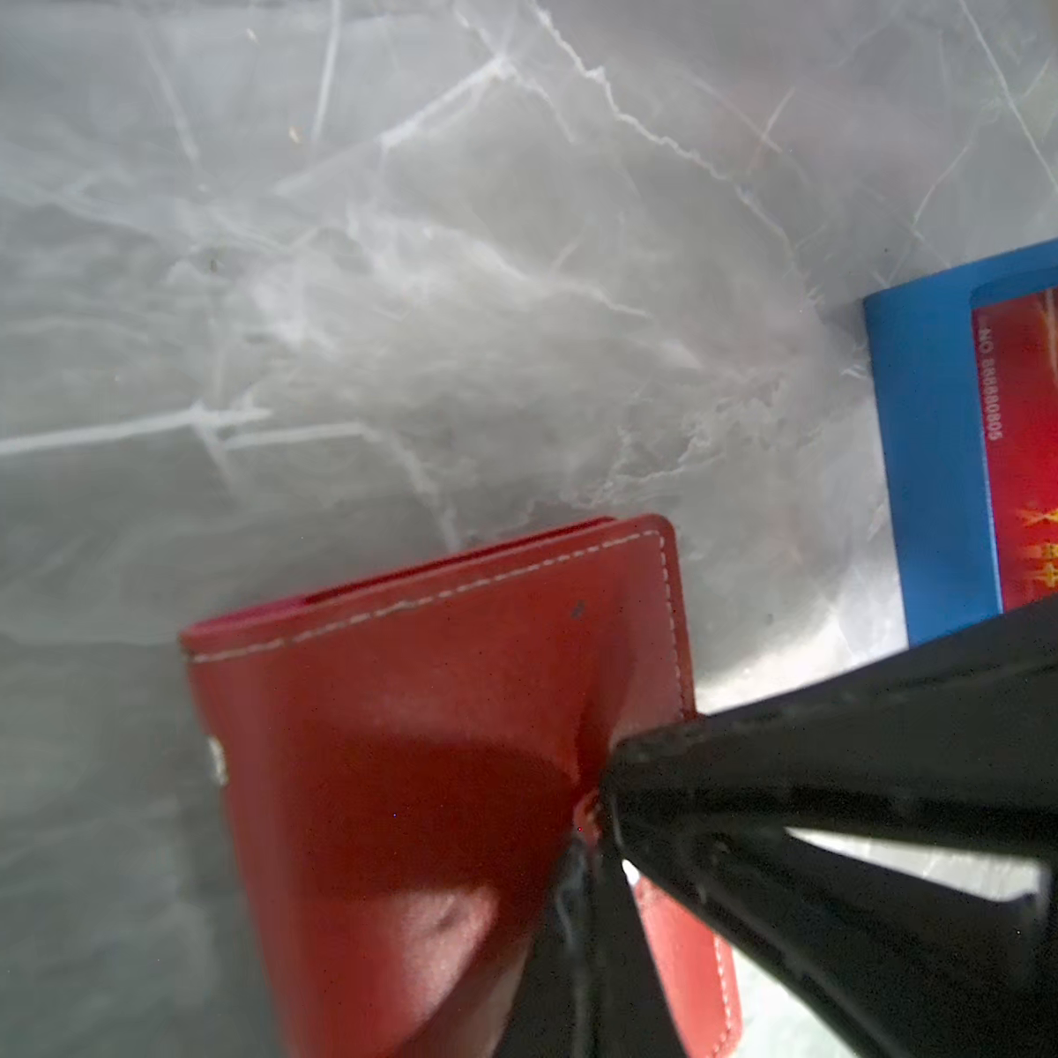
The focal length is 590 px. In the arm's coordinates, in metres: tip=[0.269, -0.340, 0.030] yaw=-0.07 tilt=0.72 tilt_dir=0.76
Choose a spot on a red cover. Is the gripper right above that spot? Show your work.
Red cover: pixel (418, 707)
Spot straight below the gripper: (607, 863)
Error right in the image ≈ -0.030 m
Error up in the image ≈ 0.027 m
Image right, in the arm's axes = (cos(yaw), sin(yaw)) = (cos(-0.07), sin(-0.07)) = (0.998, -0.070)
Image up, in the arm's axes = (-sin(yaw), cos(yaw)) = (0.070, 0.998)
Move = error right × image right + error up × image up = -0.030 × (0.998, -0.070) + 0.027 × (0.070, 0.998) = (-0.028, 0.029) m
New position = tip + move = (0.269, -0.340) + (-0.028, 0.029) = (0.241, -0.311) m
Length of the move = √((-0.028)² + 0.029²) = 0.040 m
Lined up (within 0.02 m)? 0.040 ≥ 0.02, so no
